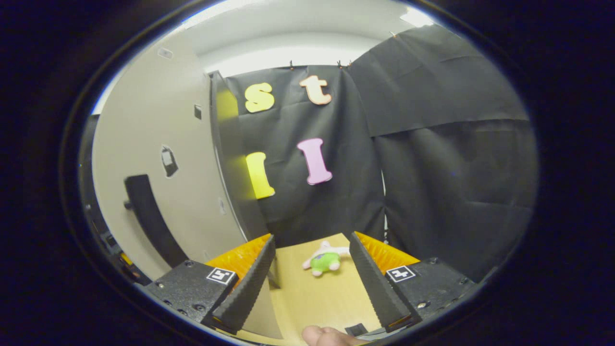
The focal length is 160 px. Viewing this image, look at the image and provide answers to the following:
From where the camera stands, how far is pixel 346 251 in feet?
1.787

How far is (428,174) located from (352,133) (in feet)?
1.861

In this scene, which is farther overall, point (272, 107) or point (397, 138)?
point (272, 107)

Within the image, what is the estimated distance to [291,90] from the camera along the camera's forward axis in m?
0.958

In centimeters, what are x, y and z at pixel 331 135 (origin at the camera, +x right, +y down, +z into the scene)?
(14.9, -30.5, 96.4)

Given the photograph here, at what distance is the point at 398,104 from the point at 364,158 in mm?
462

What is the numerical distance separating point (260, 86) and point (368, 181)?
1.091 m

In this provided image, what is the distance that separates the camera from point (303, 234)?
93.6 centimetres

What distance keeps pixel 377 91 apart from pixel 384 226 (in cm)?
107.5

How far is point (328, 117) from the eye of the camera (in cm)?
96.5

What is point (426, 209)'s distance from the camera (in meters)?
0.676

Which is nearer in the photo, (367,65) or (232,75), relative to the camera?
(367,65)

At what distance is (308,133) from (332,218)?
0.642 m

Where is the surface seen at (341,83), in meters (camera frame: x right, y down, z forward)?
(0.252, -0.816, 0.979)

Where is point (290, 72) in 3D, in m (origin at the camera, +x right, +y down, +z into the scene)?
(-0.145, -0.932, 0.957)

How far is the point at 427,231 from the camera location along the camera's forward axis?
26.40 inches

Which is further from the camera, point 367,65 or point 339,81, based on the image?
point 339,81

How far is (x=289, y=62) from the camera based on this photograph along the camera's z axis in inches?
37.44

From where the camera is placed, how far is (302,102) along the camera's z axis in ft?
3.151

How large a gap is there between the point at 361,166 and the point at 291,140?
0.491 meters

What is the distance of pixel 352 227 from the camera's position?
98.9 centimetres
